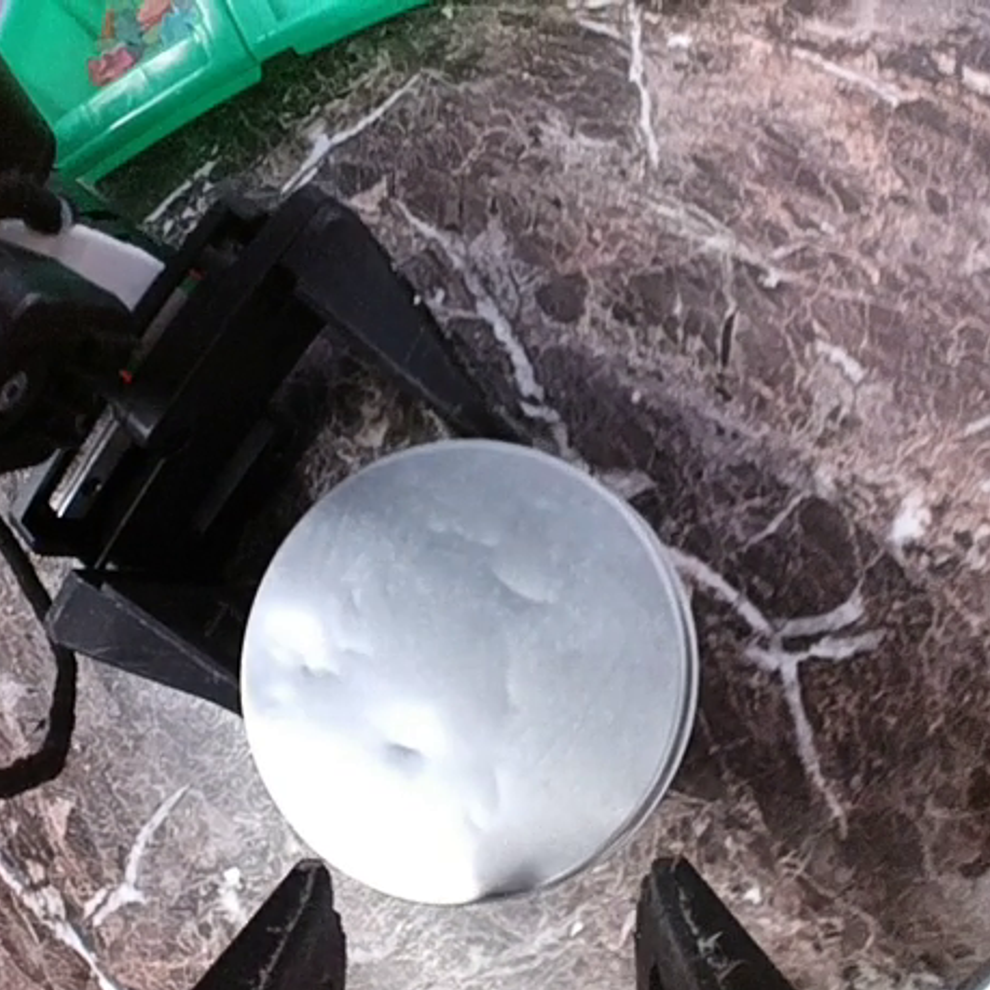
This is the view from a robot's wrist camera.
1. Does the right side of the frame lie nearer to the green bin at (x=134, y=48) than the left side does?
[a] yes
[b] no
[b]
2. If the goal is to get the green bin at (x=134, y=48) farther from the photo's vertical midline, should I tap its left or right side?
[a] right
[b] left
[a]
